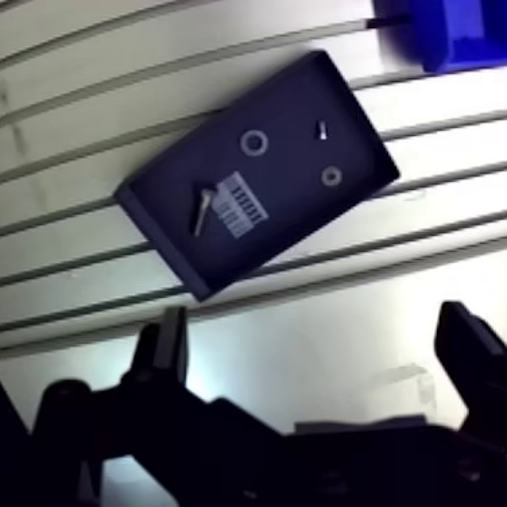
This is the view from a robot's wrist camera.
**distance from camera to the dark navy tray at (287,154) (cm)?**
It's 43.2 cm away.

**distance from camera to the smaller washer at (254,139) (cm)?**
It's 42.6 cm away.

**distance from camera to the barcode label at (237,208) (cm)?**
It's 45.1 cm away.

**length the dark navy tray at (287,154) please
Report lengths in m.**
I make the dark navy tray at (287,154) about 0.208 m.

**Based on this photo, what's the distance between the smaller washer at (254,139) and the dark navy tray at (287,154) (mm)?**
Close to 31 mm.

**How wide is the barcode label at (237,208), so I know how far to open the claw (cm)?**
3.7 cm wide.

